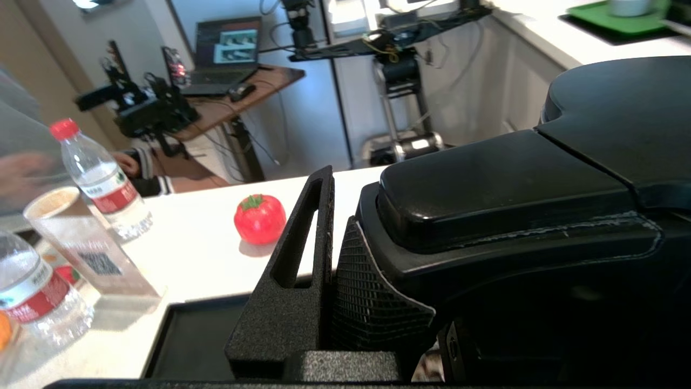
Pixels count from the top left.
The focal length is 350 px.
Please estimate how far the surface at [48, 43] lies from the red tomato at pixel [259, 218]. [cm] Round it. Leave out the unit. 323
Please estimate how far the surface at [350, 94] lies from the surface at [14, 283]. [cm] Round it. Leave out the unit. 158
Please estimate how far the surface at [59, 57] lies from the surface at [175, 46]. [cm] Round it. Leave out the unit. 182
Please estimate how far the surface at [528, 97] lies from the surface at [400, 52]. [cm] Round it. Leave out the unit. 48
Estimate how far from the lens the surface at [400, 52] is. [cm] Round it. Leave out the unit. 132
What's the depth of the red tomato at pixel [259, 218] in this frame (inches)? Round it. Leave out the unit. 20
